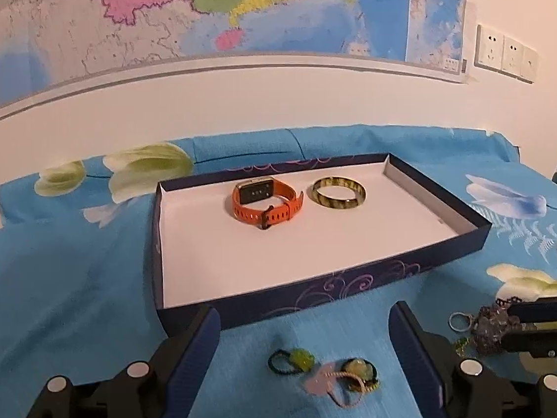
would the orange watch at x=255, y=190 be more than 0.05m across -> yes
